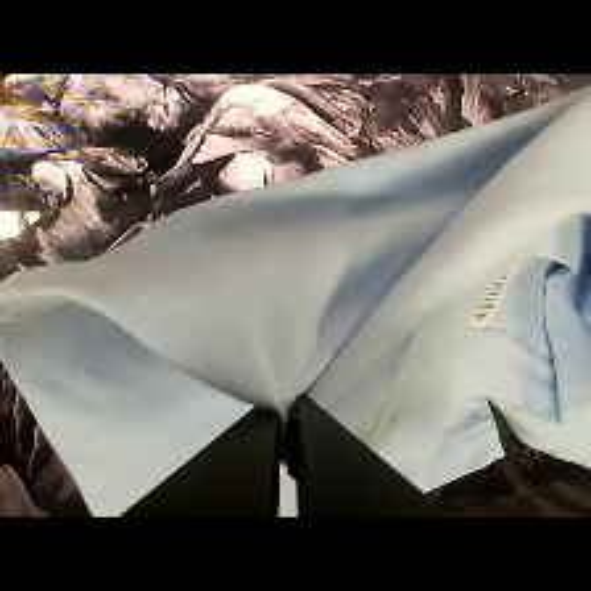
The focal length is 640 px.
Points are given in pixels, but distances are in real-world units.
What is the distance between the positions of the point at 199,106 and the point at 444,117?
116mm

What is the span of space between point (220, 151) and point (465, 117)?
12.0 cm

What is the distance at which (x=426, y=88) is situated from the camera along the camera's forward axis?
28.6 cm

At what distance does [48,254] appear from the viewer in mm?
248

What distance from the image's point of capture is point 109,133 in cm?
24.4

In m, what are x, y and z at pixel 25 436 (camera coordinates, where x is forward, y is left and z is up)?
(0.264, 0.105, -0.054)

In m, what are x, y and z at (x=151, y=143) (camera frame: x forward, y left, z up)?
(0.251, 0.050, 0.065)

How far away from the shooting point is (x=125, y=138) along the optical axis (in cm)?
24.7

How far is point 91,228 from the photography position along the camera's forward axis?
251 mm

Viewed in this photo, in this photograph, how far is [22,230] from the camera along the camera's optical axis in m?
0.243

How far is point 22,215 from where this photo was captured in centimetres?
24.1

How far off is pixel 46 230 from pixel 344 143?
131 millimetres

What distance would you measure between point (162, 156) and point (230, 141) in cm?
2.9

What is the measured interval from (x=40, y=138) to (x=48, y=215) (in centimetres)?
2.9

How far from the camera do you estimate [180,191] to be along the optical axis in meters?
0.260

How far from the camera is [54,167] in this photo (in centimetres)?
24.1

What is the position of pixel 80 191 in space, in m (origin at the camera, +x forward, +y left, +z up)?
(0.246, 0.076, 0.045)

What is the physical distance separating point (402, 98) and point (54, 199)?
0.156 m
